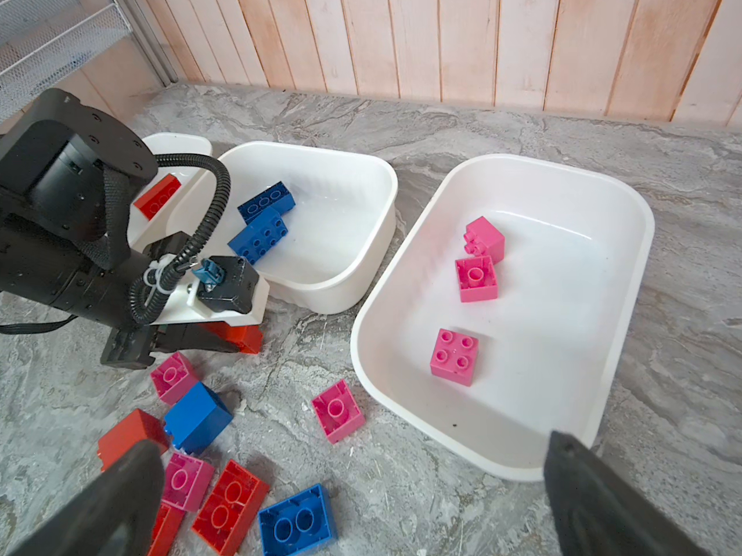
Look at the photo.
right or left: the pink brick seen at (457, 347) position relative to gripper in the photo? Right.
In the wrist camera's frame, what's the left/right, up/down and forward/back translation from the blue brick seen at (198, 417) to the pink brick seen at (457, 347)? Right by 212 mm / up by 56 mm / back by 9 mm.
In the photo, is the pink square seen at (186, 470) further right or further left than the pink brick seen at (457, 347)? Left.
